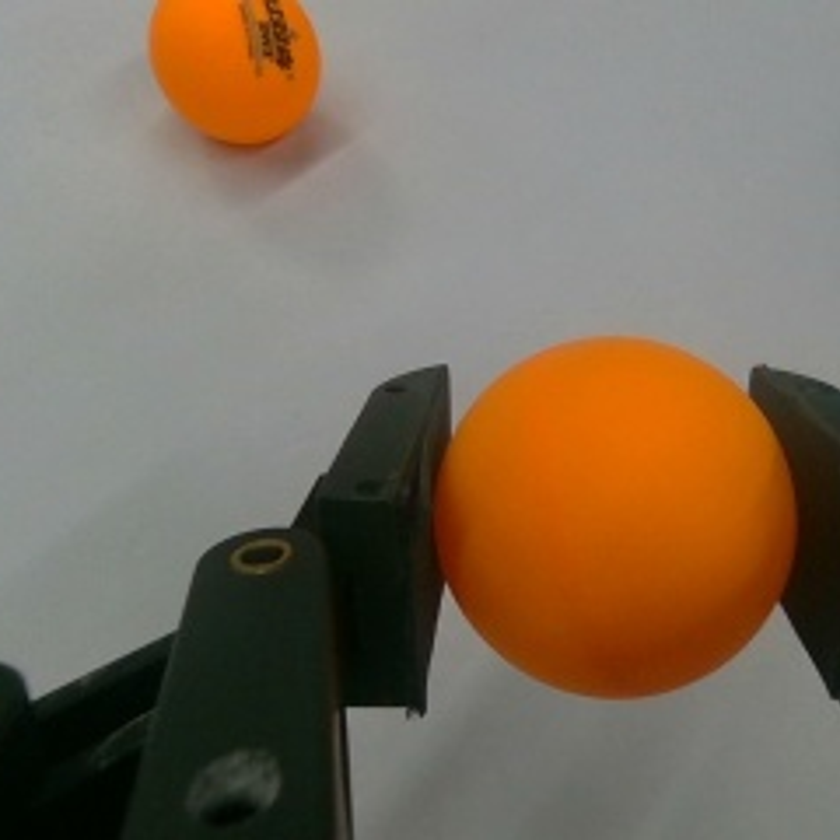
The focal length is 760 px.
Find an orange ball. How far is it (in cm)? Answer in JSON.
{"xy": [617, 491], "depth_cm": 7.8}
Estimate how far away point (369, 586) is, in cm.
7.7
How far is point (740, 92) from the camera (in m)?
0.239
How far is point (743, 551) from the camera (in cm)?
8.0
